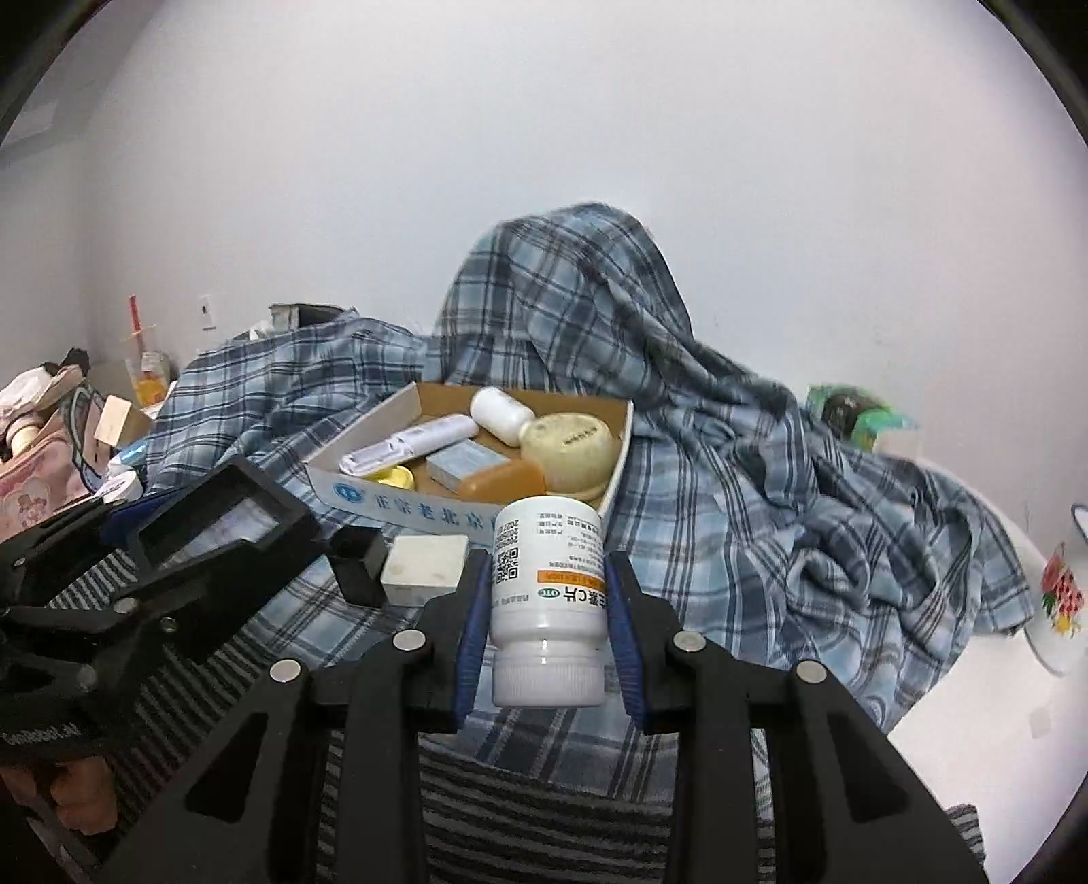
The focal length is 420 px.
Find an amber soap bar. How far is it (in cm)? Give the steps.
Pixel: (504, 480)
Opposite edges: (453, 495), (542, 472)
Size in the image = √((542 − 453)² + (495 − 472)²) = 92 px
True size ≈ 6.5 cm
Distance from the camera = focal length × true size ÷ size in the image = 420 × 6.5 ÷ 92 = 29.7 cm
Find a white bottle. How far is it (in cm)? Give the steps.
Pixel: (502, 415)
Opposite edges: (488, 432), (511, 397)
Size in the image = √((511 − 488)² + (432 − 397)²) = 42 px
True size ≈ 3.9 cm
Distance from the camera = focal length × true size ÷ size in the image = 420 × 3.9 ÷ 42 = 39.0 cm
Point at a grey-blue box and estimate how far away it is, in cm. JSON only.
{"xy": [461, 462], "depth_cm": 34.1}
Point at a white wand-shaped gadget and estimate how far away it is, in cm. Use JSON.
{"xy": [409, 446], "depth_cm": 36.2}
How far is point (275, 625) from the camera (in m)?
0.206
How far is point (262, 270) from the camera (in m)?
0.672
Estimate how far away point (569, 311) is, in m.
0.392
